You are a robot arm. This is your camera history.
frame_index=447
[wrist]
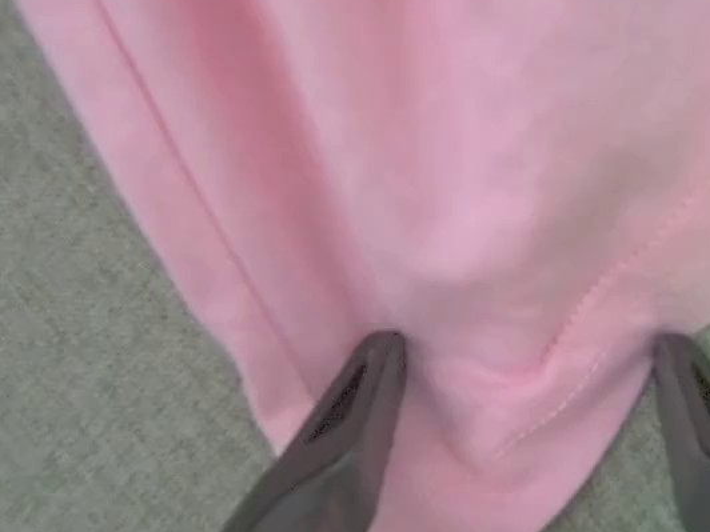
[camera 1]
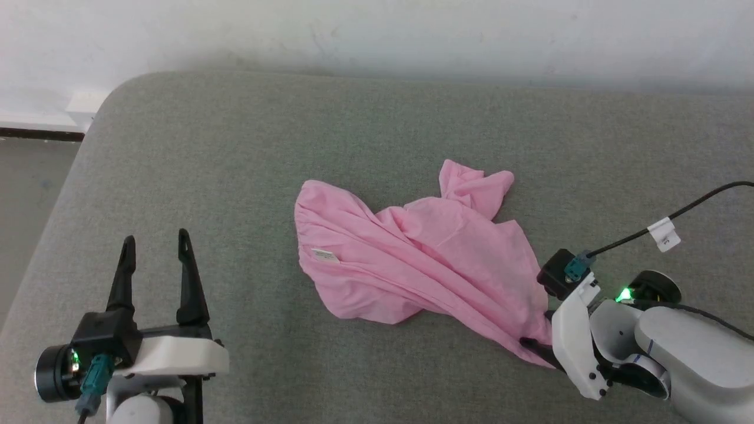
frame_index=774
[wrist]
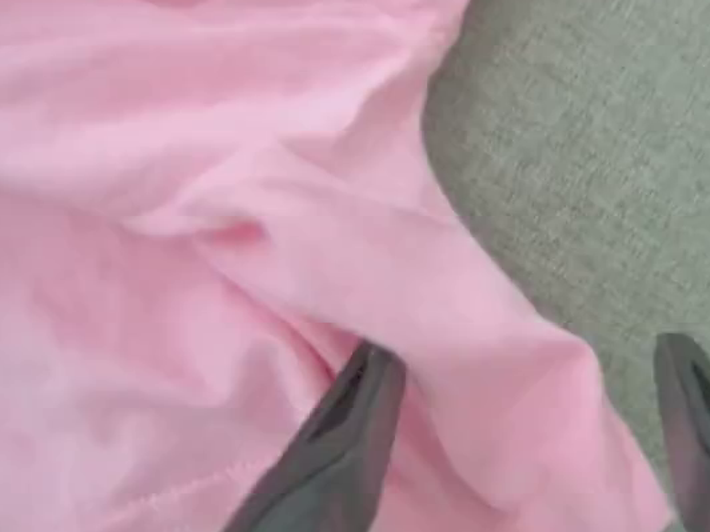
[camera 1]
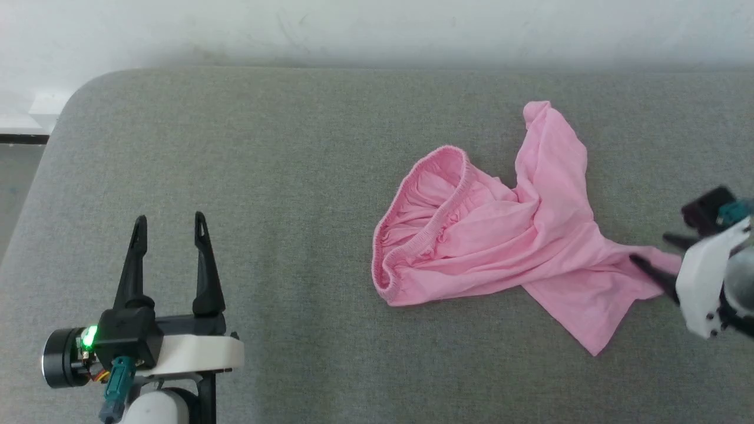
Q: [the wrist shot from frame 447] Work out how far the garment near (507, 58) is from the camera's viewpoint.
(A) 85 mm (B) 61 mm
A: (A) 85 mm
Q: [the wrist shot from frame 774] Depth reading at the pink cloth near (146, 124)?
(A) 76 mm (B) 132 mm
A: (B) 132 mm
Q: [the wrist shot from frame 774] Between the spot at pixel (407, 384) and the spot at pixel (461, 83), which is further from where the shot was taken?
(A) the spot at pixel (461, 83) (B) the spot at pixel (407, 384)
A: (A) the spot at pixel (461, 83)
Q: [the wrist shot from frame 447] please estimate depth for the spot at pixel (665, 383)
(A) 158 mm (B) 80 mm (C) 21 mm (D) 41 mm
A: (B) 80 mm
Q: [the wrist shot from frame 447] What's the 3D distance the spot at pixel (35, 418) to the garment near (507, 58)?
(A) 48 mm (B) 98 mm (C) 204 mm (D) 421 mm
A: (B) 98 mm
